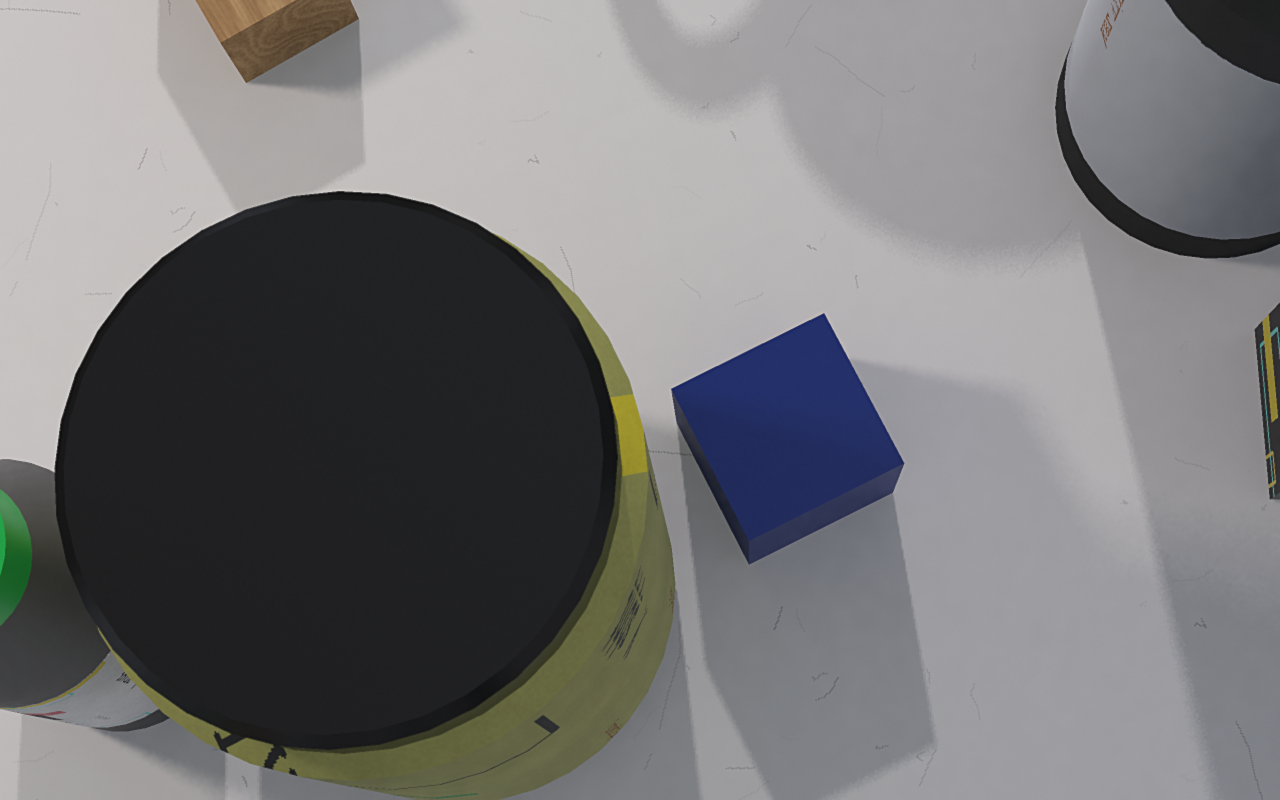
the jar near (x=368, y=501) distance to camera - 30.9 centimetres.
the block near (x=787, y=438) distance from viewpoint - 42.8 centimetres.
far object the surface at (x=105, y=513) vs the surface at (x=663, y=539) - The surface at (x=663, y=539).
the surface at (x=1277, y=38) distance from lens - 35.2 centimetres.
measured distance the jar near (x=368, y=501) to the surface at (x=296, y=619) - 2.0 centimetres.
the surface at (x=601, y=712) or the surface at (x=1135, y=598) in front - The surface at (x=601, y=712).
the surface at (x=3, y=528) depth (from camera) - 34.4 centimetres.
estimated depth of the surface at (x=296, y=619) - 30.6 centimetres.
